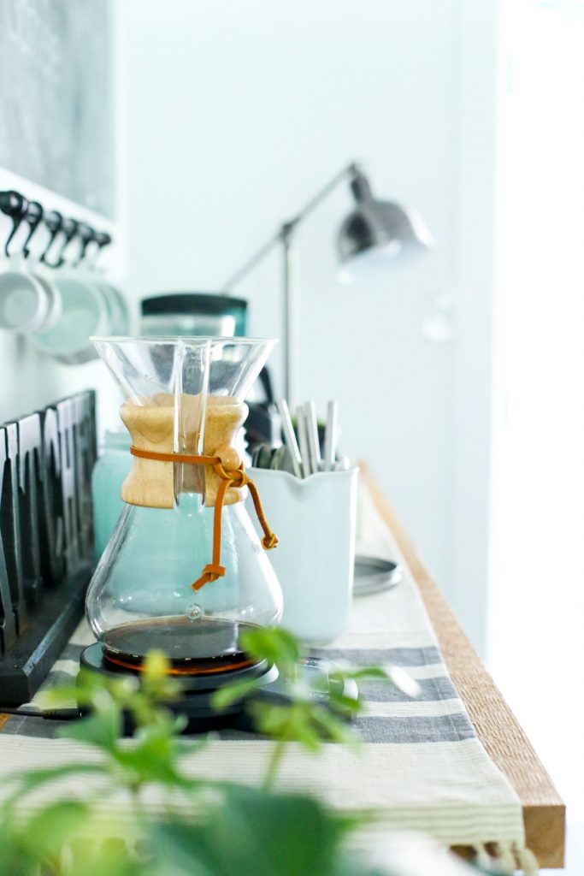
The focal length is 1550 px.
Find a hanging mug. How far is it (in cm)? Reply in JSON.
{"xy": [74, 320], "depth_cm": 146.2}
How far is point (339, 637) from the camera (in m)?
1.17
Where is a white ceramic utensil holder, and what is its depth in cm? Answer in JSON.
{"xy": [313, 547], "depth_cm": 114.0}
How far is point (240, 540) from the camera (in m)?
1.01
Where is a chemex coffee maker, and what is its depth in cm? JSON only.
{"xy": [189, 529], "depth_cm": 100.2}
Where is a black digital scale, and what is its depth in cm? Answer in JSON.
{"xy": [235, 710], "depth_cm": 95.7}
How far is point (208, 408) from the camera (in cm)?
98.8
